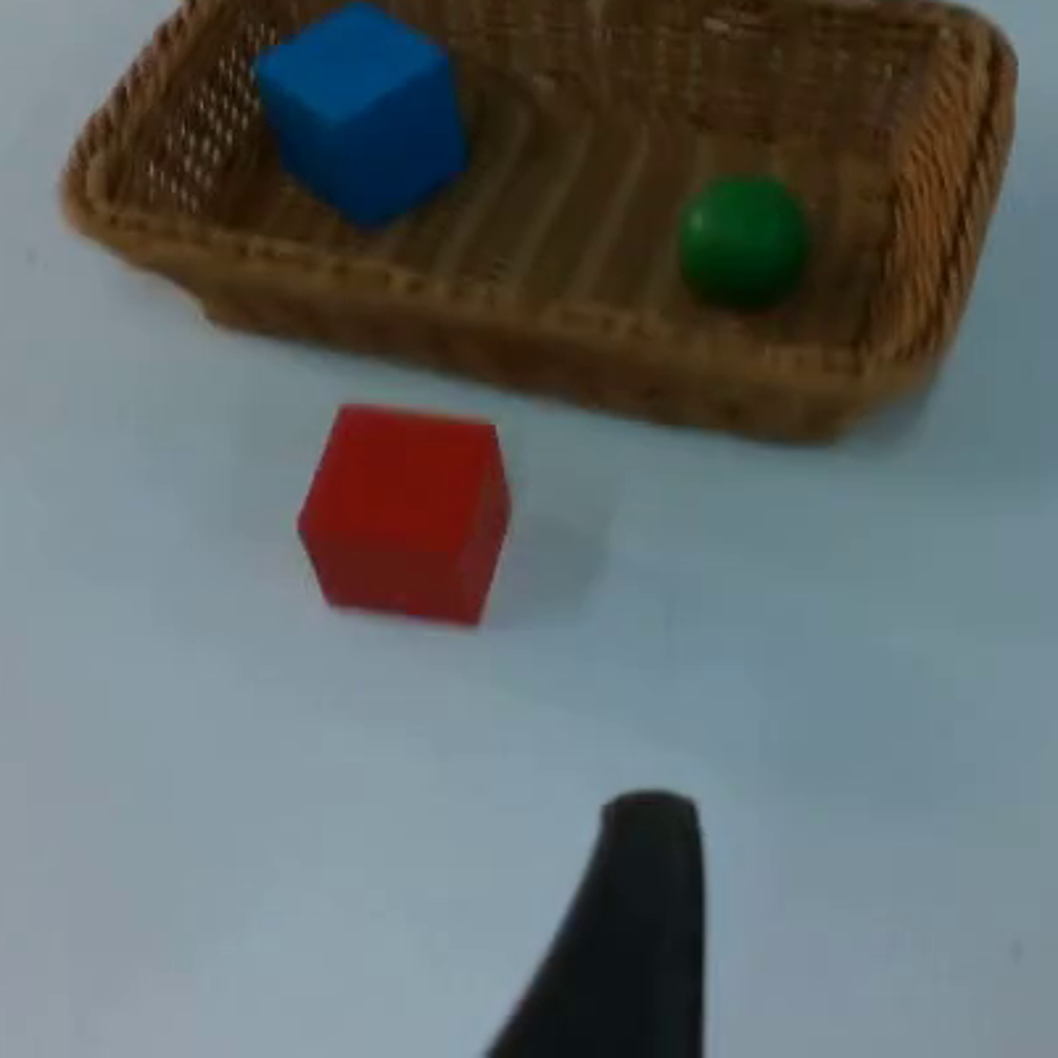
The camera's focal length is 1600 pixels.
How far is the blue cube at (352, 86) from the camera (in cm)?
55.1
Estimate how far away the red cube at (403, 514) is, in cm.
49.3
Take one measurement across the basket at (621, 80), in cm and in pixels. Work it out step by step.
Actual size ≈ 29.8 cm
Opposite edges: (110, 100), (983, 239)
Size in pixels = sqrt((983 - 110)^2 + (239 - 100)^2) = 884 px
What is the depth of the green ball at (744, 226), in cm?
52.1
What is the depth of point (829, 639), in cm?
49.4
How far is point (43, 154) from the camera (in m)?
0.635
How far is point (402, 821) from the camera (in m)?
0.462
